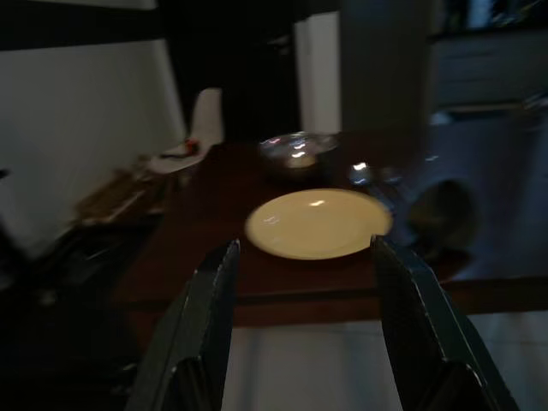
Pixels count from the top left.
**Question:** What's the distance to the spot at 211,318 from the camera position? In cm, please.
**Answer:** 7.4 centimetres

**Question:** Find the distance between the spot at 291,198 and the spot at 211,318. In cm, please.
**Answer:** 51.9 centimetres

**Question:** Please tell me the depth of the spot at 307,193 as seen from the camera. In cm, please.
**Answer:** 59.3 centimetres

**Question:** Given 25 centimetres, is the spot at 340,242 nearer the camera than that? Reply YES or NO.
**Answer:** NO

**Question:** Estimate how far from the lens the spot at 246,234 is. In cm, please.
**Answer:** 51.7 centimetres

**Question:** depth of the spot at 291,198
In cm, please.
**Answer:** 59.0 centimetres

